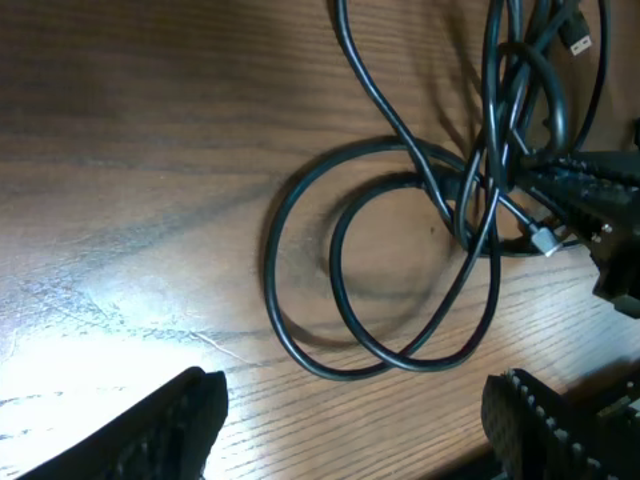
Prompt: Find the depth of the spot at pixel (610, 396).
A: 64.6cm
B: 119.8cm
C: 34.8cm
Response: C

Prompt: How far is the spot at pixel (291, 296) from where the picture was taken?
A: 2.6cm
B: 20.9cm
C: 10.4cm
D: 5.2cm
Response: B

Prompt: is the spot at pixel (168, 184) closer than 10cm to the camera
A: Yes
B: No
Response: B

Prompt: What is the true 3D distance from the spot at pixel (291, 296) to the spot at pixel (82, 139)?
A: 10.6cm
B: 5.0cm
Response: A

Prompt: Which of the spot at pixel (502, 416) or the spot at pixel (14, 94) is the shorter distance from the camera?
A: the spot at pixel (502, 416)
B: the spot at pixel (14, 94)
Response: A

